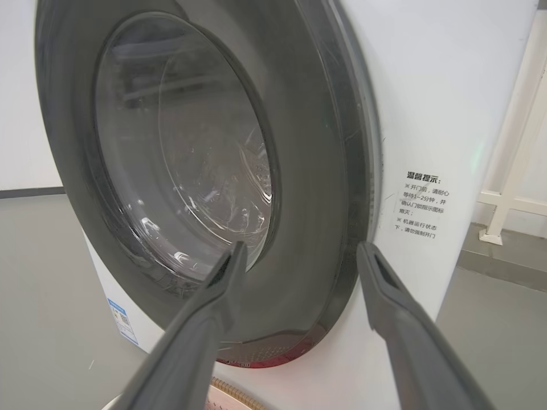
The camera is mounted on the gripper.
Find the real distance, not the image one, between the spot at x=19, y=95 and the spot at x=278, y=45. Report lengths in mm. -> 1588 mm.
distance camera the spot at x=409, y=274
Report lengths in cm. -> 21.4 cm.
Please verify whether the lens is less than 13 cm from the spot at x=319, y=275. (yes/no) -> No.
